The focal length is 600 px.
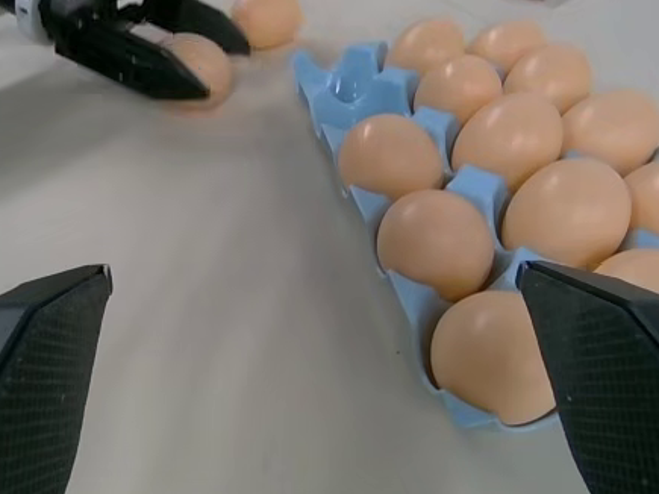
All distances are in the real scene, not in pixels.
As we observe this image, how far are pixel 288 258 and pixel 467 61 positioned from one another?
13.2 cm

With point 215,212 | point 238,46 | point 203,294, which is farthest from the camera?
point 238,46

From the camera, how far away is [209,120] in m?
0.34

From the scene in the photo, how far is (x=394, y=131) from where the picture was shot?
25.4 centimetres

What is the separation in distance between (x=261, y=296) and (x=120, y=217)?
8.4cm

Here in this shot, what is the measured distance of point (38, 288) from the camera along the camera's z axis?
82mm

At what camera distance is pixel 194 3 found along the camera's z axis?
0.37 m

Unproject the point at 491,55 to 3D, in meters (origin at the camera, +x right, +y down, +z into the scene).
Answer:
(0.090, -0.107, 0.336)

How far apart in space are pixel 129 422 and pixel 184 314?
0.160 ft

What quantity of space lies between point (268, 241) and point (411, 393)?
0.309ft

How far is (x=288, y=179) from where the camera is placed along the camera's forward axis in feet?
0.98

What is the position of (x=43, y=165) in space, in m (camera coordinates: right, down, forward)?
(-0.149, -0.042, 0.300)

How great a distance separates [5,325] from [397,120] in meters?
0.21

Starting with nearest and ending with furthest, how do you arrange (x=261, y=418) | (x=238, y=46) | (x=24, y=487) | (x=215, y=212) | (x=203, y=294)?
1. (x=24, y=487)
2. (x=261, y=418)
3. (x=203, y=294)
4. (x=215, y=212)
5. (x=238, y=46)

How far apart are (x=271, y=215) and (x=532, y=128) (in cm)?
12.0

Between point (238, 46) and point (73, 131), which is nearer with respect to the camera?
point (73, 131)

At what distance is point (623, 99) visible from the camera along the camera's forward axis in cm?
27.9

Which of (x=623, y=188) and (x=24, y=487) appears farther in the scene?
(x=623, y=188)

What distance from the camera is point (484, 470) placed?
19.2 centimetres

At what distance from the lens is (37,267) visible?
24.7 centimetres

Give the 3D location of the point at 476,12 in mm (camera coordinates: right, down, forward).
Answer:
(113, -182, 468)

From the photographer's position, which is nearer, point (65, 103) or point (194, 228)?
point (194, 228)

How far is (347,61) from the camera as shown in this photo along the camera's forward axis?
34.9cm
